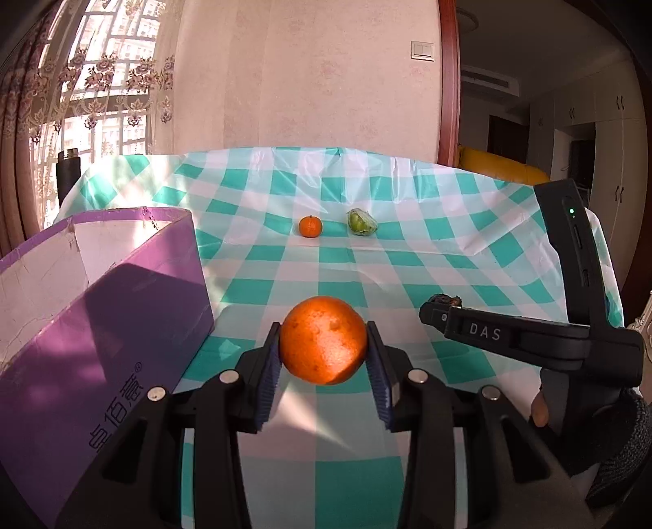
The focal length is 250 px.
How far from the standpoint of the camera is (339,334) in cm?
10.2

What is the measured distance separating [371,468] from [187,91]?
131.3 cm

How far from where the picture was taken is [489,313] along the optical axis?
4.30 inches

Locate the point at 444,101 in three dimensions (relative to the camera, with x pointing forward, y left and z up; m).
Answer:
(0.690, -0.434, 0.605)

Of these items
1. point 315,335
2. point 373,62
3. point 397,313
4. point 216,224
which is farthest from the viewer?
point 373,62

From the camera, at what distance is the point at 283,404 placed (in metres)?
0.165

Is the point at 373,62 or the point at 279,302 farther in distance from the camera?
the point at 373,62

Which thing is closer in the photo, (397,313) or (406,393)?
(406,393)

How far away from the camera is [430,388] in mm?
67

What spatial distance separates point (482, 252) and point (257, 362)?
483mm

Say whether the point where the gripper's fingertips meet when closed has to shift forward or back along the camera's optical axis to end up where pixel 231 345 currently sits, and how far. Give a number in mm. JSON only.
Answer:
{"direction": "forward", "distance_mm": 84}

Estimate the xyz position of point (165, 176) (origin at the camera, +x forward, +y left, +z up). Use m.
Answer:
(0.420, 0.333, 0.189)

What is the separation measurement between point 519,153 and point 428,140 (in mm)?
3791

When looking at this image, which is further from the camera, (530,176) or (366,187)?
(530,176)

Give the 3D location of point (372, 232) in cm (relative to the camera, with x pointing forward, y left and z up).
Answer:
(48.5, -9.2, 6.9)

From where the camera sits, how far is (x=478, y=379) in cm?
18.2

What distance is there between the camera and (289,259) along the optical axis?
1.262 feet

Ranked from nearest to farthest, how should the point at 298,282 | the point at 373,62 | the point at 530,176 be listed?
1. the point at 298,282
2. the point at 373,62
3. the point at 530,176

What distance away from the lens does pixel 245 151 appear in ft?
1.697

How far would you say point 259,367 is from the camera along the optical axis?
0.082 m

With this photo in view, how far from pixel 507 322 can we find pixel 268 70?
125.9 centimetres

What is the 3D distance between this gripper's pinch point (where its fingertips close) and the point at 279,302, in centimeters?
16.1

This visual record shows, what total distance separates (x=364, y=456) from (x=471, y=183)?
0.611m

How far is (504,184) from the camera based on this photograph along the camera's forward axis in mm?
493

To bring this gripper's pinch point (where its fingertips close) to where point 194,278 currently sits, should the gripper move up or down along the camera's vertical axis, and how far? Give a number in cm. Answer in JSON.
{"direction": "up", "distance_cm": 2.5}

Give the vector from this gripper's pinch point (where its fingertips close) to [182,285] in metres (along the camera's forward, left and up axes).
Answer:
(0.041, 0.110, 0.021)

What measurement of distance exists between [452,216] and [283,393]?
1.655ft
